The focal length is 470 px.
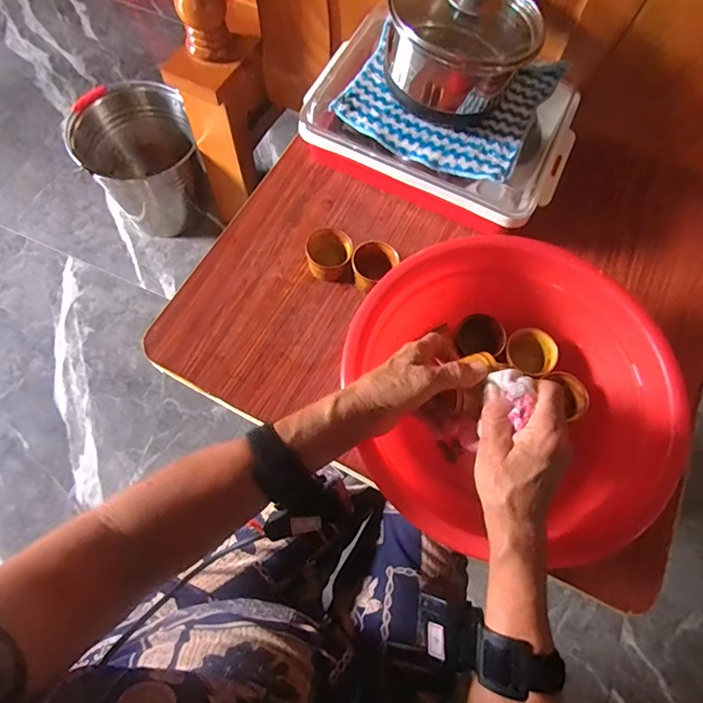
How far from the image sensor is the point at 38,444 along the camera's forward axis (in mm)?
937

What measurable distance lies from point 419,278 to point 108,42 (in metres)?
1.441

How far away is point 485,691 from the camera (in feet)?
1.054

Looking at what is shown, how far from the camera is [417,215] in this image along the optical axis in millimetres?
613

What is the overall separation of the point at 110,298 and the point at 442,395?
901 millimetres

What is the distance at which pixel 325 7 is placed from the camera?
0.703m

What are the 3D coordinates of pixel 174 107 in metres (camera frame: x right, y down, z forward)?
(-0.364, -0.503, 0.976)

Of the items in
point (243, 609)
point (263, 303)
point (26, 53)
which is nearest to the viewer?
point (243, 609)

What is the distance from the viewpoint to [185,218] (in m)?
1.115

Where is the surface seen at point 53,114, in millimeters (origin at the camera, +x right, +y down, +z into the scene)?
(-771, -614, 1227)

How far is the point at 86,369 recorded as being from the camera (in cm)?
98.9

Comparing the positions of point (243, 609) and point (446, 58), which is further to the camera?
point (446, 58)

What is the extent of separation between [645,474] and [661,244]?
0.348m

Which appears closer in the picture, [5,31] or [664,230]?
[664,230]

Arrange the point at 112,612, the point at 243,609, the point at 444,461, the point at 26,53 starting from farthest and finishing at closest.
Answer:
1. the point at 26,53
2. the point at 444,461
3. the point at 243,609
4. the point at 112,612

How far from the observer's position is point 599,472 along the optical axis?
467 mm

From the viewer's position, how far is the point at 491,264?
1.644 ft

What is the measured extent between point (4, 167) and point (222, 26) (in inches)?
30.99

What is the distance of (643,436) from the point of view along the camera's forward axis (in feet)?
1.433

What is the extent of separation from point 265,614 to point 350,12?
775mm

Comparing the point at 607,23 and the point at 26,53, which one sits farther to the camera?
the point at 26,53

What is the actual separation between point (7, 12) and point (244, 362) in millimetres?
1607

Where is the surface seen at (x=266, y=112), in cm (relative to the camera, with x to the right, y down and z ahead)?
(-18.4, -52.2, 103.3)
